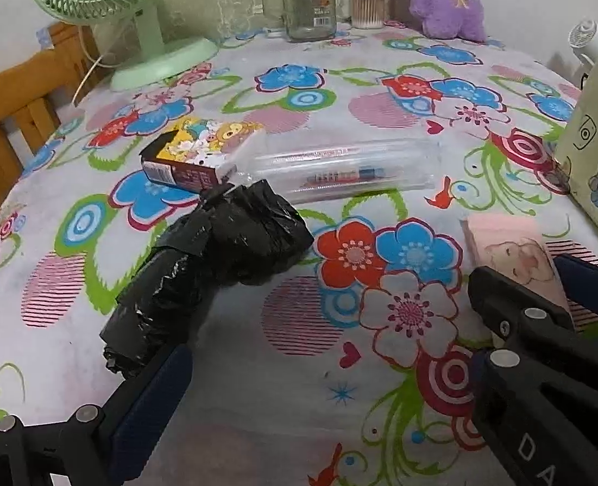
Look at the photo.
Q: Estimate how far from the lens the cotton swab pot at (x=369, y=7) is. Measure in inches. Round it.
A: 17 in
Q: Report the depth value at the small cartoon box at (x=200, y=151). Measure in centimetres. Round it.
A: 19 cm
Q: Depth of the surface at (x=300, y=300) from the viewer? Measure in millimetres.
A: 138 mm
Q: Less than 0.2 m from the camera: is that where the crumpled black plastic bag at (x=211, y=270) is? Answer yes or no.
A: yes
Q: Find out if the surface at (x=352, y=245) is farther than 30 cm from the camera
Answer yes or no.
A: no
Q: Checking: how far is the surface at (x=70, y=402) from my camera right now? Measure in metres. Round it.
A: 0.11 m
